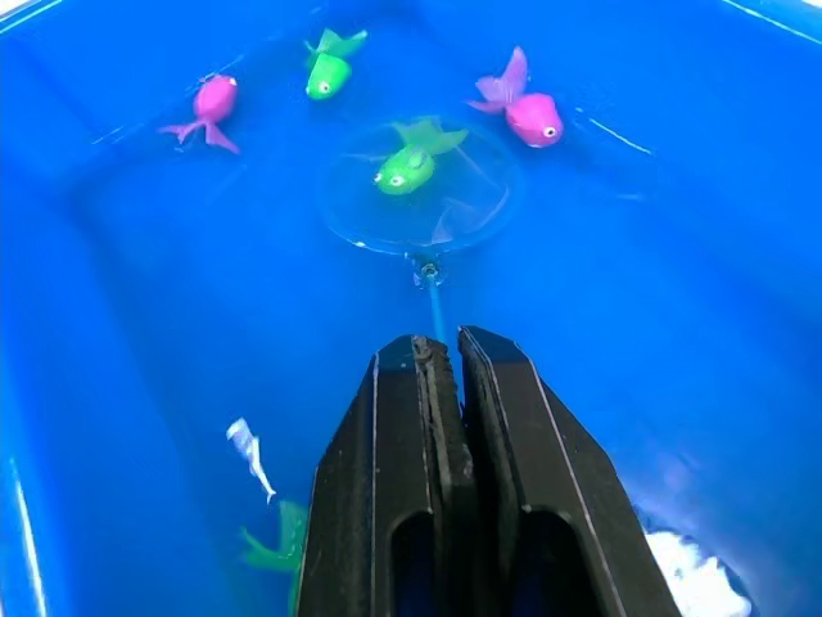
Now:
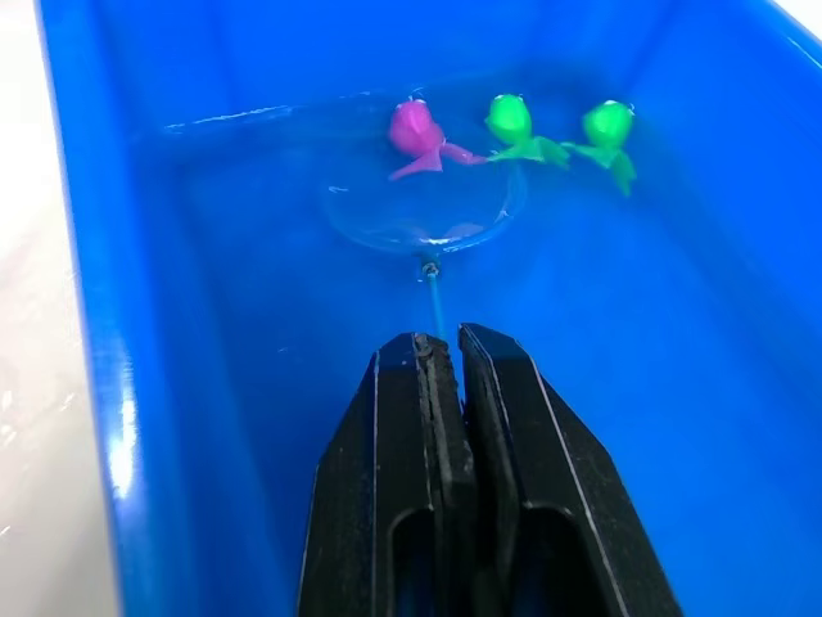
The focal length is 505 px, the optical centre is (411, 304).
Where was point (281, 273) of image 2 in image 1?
[164, 144]
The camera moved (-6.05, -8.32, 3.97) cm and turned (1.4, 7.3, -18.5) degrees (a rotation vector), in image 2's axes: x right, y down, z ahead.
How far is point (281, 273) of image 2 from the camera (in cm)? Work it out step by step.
Match in image 1: (164, 144)
Lens distortion: small
Corrected for the turn = (164, 144) rotated by (-1.4, -7.3, 18.5) degrees = (150, 63)
Disparity in y = 63 − 273 = -210 px
Pixels from centre = 63 − 304 = -241 px
Depth = (focal length × move down − pixels from centre × move ahead) / disparity = (505 × (-8.32) − (-241) × 3.97) / (-210) = (-4201.6 − (-956.77)) / (-210) = -3244.83 / (-210) = 15.5 cm
